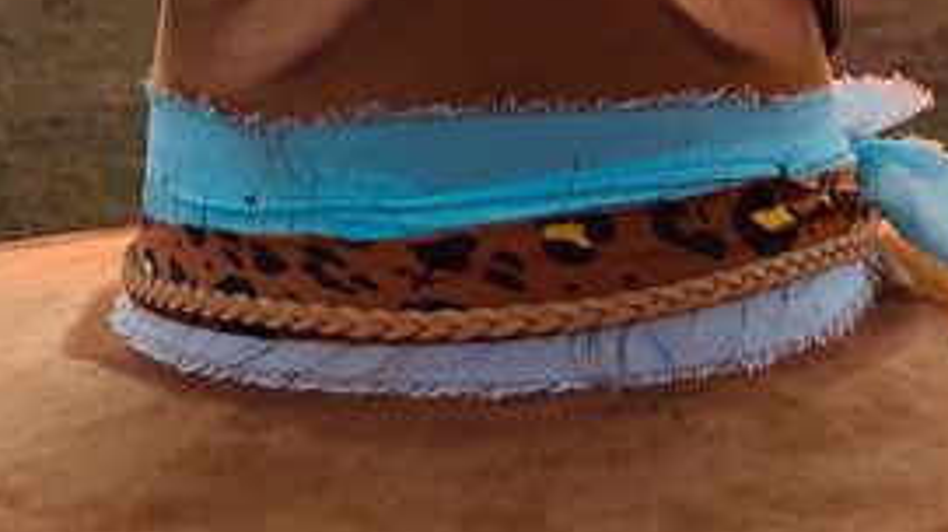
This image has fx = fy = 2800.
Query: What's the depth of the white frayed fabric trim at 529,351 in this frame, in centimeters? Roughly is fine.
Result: 67 centimeters
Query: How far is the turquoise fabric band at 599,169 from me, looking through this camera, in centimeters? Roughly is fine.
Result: 67 centimeters
